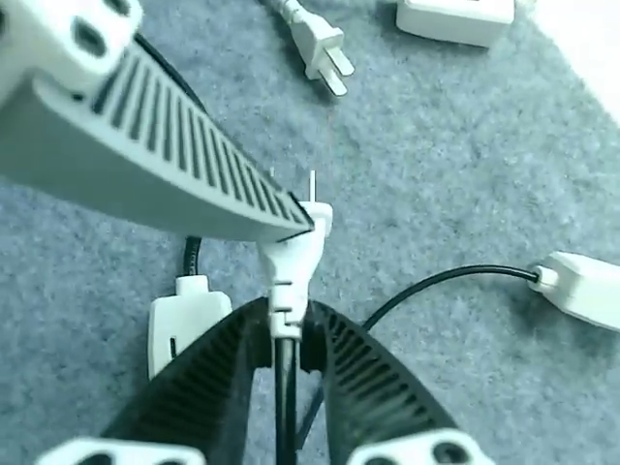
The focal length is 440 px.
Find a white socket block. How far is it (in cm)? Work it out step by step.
Pixel: (461, 21)
Endpoints: (396, 23), (511, 23)
Apparent size = 511 - 396 = 115 px
True size ≈ 5.0 cm
Depth = focal length · true size / apparent size = 440 · 5.0 / 115 = 19.1 cm
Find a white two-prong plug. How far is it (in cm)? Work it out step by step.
Pixel: (320, 41)
Endpoints: (300, 53), (343, 35)
Apparent size = √((343 - 300)² + (53 - 35)²) = 47 px
True size ≈ 2.1 cm
Depth = focal length · true size / apparent size = 440 · 2.1 / 47 = 19.7 cm
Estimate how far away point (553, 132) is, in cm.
20.7
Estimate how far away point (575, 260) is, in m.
0.174
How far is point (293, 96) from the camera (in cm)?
19.6
